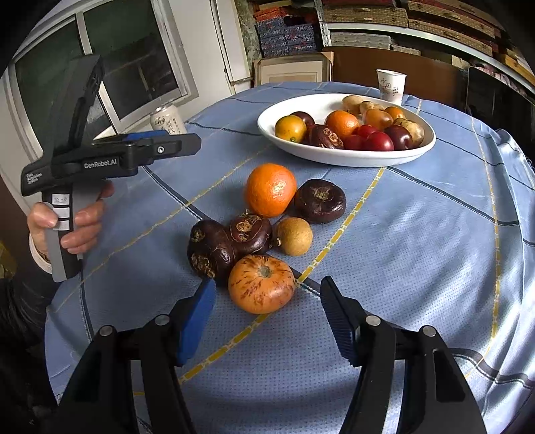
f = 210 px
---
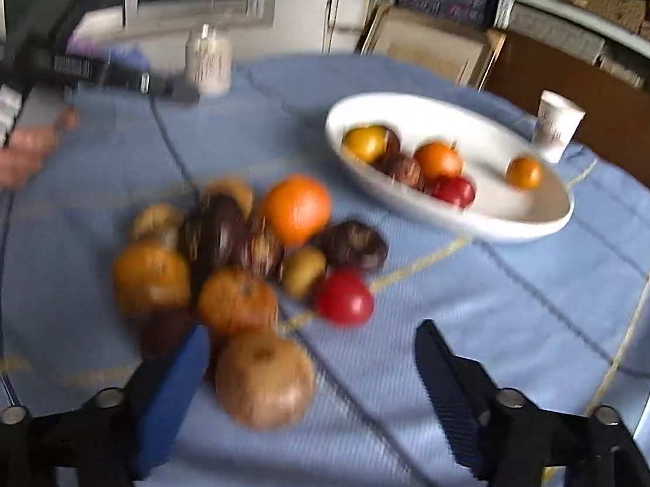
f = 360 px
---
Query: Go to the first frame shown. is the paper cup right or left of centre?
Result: right
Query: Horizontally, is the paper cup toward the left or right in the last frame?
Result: right
